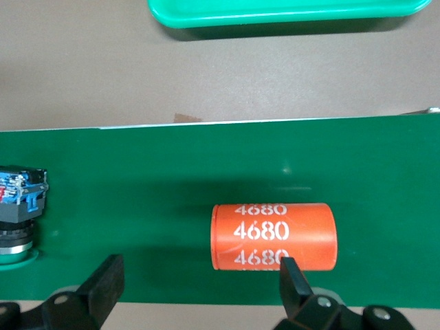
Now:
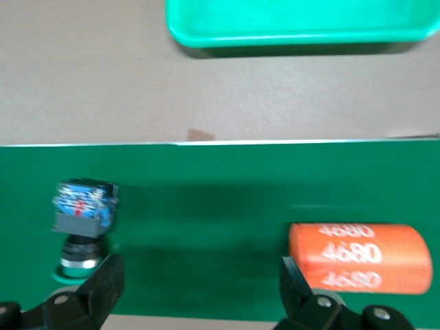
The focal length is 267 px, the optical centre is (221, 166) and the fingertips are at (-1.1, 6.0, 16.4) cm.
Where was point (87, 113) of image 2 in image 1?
[70, 99]
